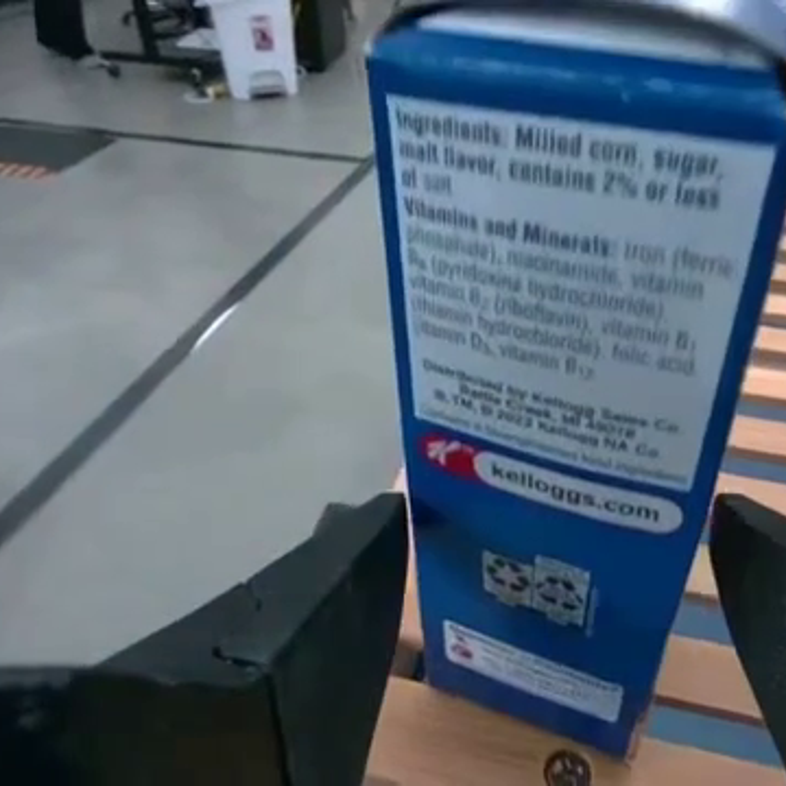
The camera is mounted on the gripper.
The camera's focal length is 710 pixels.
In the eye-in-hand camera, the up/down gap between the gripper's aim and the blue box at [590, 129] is six centimetres up.
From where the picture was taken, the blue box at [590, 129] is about seven centimetres away.
